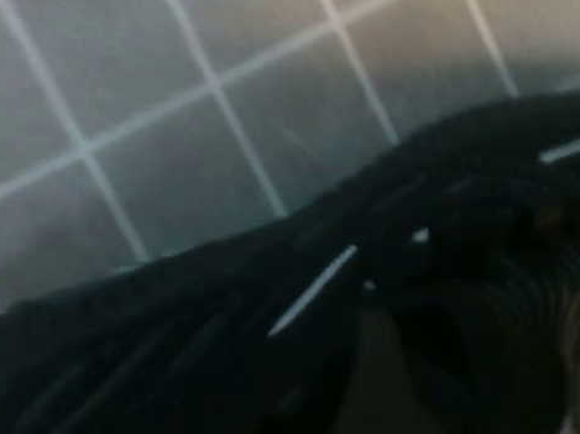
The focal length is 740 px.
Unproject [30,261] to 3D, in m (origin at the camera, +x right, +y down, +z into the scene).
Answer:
(-0.066, 0.011, 0.188)

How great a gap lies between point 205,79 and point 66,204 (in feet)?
0.164

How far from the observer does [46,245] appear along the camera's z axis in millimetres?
189

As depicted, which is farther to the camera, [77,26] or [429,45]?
[429,45]

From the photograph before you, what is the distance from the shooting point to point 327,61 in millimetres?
209

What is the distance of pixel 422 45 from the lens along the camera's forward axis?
0.216 meters

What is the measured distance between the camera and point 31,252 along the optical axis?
18.8cm

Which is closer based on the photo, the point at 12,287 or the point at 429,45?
the point at 12,287

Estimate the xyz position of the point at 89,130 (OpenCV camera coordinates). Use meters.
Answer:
(-0.052, -0.023, 0.193)

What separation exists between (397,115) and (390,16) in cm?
2.8

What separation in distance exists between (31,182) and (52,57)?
3.3 cm

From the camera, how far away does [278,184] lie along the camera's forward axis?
0.672 feet

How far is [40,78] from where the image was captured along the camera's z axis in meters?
0.190

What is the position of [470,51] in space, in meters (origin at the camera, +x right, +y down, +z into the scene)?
(0.052, -0.048, 0.220)

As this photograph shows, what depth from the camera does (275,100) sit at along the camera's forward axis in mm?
205

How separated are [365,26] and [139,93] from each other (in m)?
0.067

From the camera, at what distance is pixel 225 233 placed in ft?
0.659

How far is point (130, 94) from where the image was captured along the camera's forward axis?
195 mm

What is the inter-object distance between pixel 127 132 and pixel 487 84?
10.5 cm
